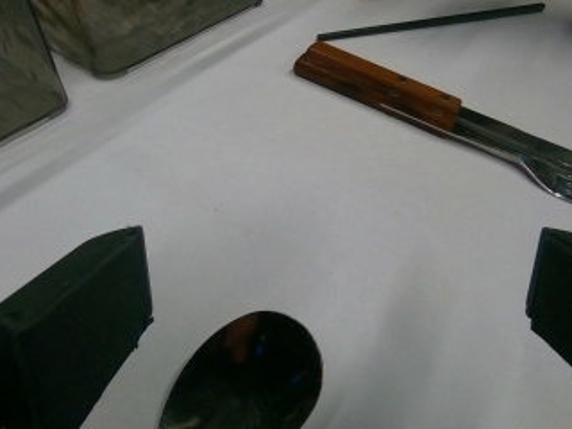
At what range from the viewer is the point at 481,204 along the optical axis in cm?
18.1

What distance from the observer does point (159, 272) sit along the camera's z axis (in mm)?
144

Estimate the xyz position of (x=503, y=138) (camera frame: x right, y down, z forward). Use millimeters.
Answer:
(119, -42, 206)

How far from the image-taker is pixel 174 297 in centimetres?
13.9

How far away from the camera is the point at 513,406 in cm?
12.4

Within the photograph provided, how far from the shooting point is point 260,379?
108 mm

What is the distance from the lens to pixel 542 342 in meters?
0.14

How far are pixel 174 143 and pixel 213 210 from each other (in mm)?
46

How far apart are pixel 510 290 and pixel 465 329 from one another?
0.098 feet

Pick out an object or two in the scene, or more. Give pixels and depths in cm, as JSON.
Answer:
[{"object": "spoon", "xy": [247, 370], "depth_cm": 10.9}]

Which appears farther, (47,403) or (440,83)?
(440,83)

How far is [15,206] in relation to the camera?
0.16m

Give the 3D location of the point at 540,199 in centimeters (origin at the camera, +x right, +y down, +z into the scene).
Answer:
(12.8, -0.8, 18.7)

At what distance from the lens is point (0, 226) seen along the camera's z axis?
15.1 cm

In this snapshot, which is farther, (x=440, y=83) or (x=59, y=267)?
(x=440, y=83)

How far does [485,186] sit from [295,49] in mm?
149

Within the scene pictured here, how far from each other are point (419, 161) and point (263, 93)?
0.09 meters

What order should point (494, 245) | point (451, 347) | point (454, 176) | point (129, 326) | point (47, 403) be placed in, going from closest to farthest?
point (47, 403) → point (129, 326) → point (451, 347) → point (494, 245) → point (454, 176)
